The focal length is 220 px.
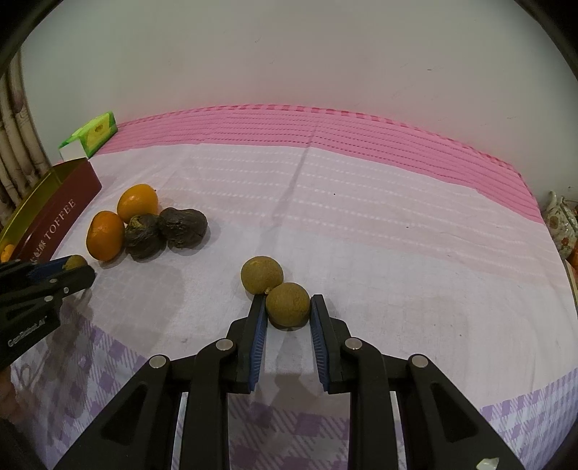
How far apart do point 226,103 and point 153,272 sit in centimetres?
36.6

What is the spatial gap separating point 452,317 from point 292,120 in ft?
1.05

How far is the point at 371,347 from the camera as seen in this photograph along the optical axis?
74 millimetres

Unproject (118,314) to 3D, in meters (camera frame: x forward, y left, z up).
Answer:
(0.119, 0.122, -0.049)

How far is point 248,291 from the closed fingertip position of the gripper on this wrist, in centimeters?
2.8

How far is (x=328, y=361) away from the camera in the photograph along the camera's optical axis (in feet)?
0.24

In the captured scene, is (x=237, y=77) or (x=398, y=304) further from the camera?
(x=237, y=77)

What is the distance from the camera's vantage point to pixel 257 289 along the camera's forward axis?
0.396ft

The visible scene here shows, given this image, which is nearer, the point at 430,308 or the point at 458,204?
the point at 430,308

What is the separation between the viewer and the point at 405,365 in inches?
2.66

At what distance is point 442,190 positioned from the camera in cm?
20.7

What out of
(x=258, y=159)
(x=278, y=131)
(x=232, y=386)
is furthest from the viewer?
(x=278, y=131)

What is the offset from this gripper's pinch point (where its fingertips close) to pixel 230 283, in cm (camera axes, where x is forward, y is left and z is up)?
(1.0, 3.8, 1.3)

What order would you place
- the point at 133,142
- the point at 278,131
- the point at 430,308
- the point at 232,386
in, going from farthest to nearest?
the point at 133,142 > the point at 278,131 > the point at 430,308 > the point at 232,386

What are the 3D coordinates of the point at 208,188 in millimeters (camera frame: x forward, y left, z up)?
(201, 77, 56)

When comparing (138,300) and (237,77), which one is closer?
(138,300)

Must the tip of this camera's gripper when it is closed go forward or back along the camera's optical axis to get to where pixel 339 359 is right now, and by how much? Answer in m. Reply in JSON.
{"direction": "back", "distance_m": 0.057}

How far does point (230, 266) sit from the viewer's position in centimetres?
14.7

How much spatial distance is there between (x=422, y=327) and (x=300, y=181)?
0.526 feet

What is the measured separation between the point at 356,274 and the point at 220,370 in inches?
4.19

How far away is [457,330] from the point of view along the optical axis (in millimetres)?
112

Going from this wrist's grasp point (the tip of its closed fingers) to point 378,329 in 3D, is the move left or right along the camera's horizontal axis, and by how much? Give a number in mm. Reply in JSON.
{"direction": "right", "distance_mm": 52}

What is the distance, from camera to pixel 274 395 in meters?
0.10

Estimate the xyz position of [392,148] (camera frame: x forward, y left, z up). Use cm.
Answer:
(25.6, -14.1, 13.1)

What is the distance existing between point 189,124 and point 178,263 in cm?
29.3

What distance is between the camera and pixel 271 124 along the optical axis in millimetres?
292

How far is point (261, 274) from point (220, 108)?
0.38 metres
